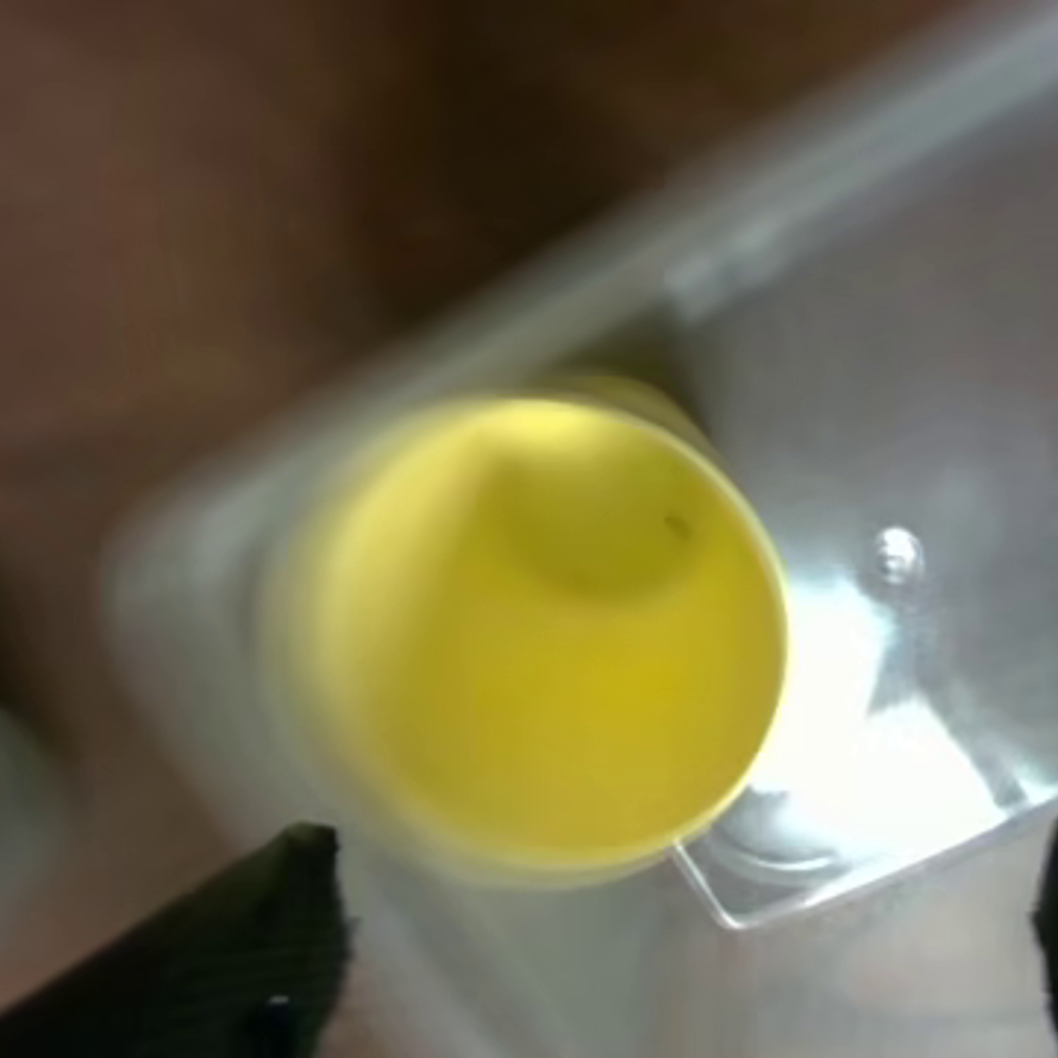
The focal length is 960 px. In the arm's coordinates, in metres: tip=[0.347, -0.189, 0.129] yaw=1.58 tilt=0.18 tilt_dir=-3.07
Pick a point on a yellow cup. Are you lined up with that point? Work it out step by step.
Yellow cup: at (530, 618)
Where the gripper would land: (675, 519)
Error right in the picture ≈ -0.032 m
Error up in the picture ≈ -0.021 m
Picture right, in the arm's axes = (cos(yaw), sin(yaw)) = (cos(1.58), sin(1.58)) = (-0.009, 1.000)
Picture up, in the arm's axes = (-sin(yaw), cos(yaw)) = (-1.000, -0.009)
Move = error right * picture right + error up * picture up = -0.032 * (-0.009, 1.000) + (-0.021) * (-1.000, -0.009) = (0.021, -0.032) m
Goal = tip + move = (0.347, -0.189) + (0.021, -0.032) = (0.368, -0.221) m
Length of the move = sqrt(0.021^2 + (-0.032)^2) = 0.038 m
Lined up (within 0.02 m)? 0.038 >= 0.02, so no
